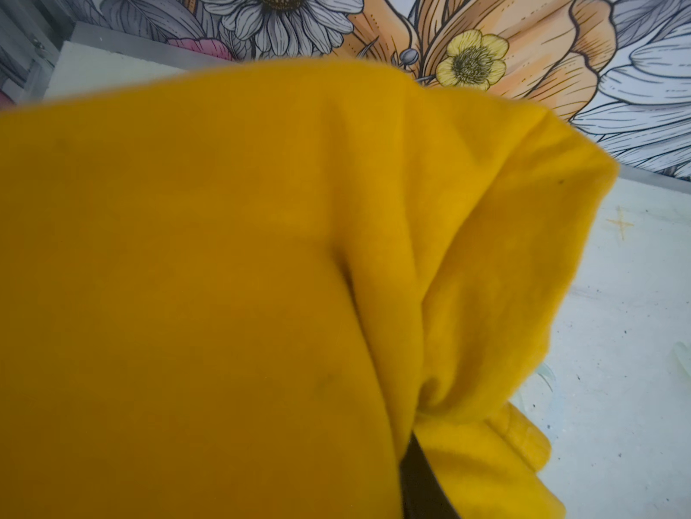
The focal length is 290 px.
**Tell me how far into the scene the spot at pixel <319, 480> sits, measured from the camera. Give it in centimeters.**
6.4 centimeters.

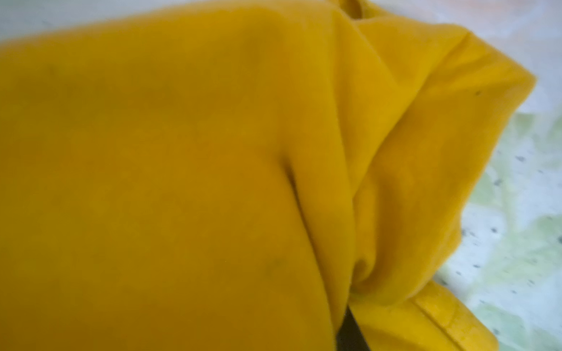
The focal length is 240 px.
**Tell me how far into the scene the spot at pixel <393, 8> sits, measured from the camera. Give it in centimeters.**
11.0 centimeters.

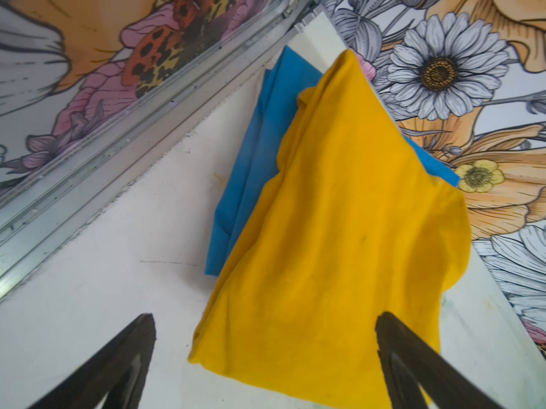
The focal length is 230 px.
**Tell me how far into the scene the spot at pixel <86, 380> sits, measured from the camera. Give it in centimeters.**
6.3 centimeters.

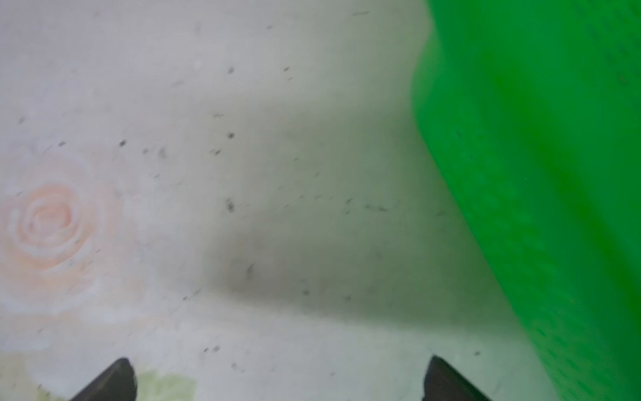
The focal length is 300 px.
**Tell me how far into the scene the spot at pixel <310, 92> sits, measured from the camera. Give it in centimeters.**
13.9 centimeters.

